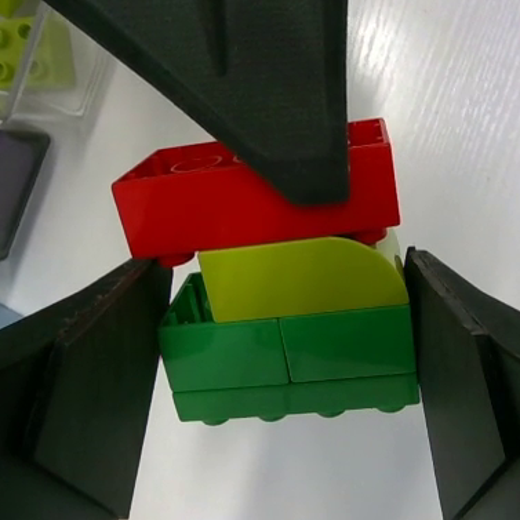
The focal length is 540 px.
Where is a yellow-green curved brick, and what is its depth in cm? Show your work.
Location: (300, 279)
Edge pixels: (206, 288), (398, 267)
Apparent span = sqrt((398 - 206)^2 + (288 - 267)^2) = 193 px
Real span: about 4.4 cm
Distance from the camera = focal length * real span / apparent span = 540 * 4.4 / 193 = 12.3 cm
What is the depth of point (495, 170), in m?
0.254
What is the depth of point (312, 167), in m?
0.104
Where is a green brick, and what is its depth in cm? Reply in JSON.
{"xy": [293, 359], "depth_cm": 12.8}
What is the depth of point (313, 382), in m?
0.131
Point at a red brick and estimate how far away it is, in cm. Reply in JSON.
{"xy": [182, 207], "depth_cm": 11.9}
